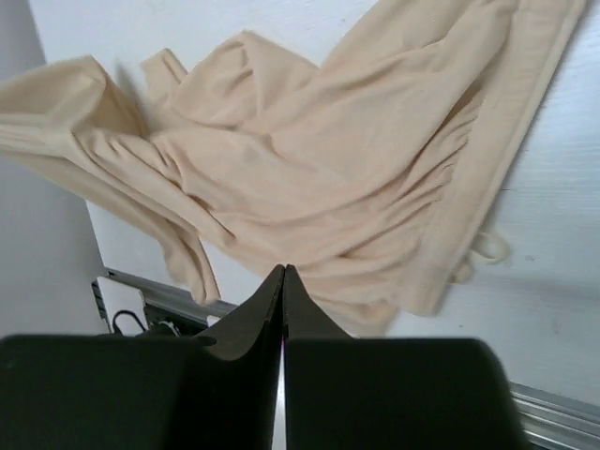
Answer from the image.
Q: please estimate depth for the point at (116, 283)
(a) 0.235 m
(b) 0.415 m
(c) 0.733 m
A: (c)
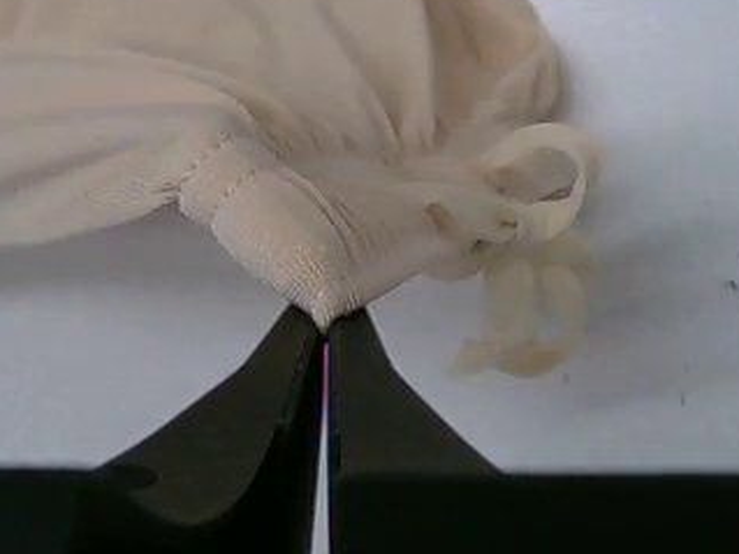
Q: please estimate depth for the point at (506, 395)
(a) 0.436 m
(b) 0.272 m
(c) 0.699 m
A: (a)
